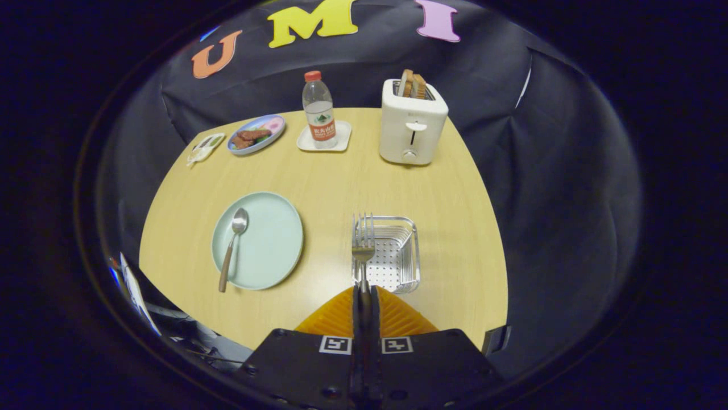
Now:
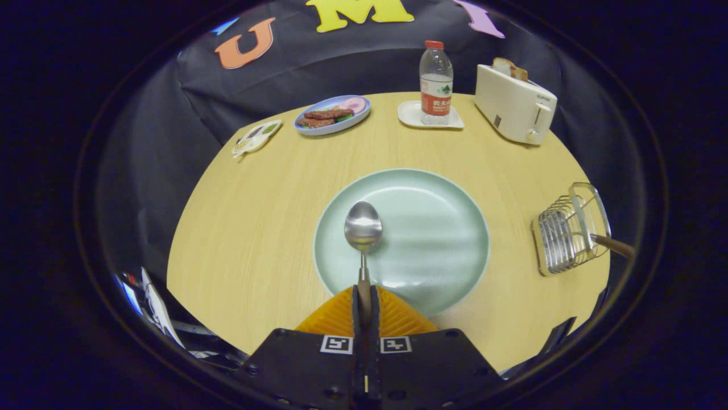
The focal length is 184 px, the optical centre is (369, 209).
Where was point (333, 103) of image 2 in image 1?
[260, 122]
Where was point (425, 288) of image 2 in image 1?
[260, 273]
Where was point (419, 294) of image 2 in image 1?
[256, 276]
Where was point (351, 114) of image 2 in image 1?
[267, 135]
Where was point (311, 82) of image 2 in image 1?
[256, 97]
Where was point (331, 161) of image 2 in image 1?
[239, 179]
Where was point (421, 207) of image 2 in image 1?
[272, 220]
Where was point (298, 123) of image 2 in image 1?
[231, 141]
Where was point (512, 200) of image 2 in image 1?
[352, 220]
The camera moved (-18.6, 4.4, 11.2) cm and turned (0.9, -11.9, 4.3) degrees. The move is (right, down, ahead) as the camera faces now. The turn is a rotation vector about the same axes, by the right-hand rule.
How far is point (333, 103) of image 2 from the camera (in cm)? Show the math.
Same point in image 1: (260, 122)
Lens distortion: too large to triangulate
Depth by eye ≈ 45.9 cm
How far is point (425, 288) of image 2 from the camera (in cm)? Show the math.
Same point in image 1: (260, 273)
Lens distortion: too large to triangulate
Depth by eye ≈ 18.0 cm
